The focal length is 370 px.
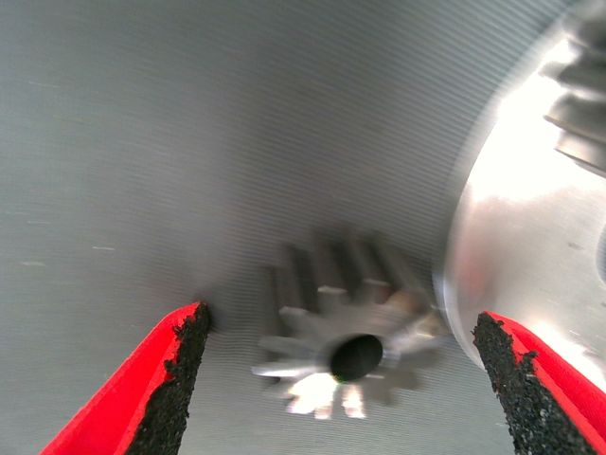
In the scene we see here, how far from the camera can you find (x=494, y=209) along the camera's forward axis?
0.09 m

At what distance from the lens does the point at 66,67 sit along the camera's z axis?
0.07 m

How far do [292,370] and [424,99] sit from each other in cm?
6.6

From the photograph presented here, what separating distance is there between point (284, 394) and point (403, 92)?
2.83 inches

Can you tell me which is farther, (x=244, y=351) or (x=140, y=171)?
(x=244, y=351)

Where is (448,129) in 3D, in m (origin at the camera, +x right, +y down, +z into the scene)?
(0.032, -0.023, 0.084)

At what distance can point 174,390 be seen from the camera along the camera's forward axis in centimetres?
7.2

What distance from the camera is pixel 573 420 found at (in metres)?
0.06

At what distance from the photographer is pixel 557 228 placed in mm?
92

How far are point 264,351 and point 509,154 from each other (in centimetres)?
7.0

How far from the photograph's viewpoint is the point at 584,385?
64 millimetres

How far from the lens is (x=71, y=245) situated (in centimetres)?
8.5

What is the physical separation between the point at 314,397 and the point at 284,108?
0.213ft

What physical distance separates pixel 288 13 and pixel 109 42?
0.03m

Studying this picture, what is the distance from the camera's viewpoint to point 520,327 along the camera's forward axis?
81mm

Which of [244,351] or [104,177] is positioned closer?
[104,177]

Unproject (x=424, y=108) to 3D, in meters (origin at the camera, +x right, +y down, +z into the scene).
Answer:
(0.026, -0.027, 0.081)

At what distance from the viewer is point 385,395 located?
88mm

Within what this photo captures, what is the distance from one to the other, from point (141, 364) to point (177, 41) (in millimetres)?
61

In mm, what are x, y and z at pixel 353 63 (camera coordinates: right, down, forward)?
(9, -34, 74)
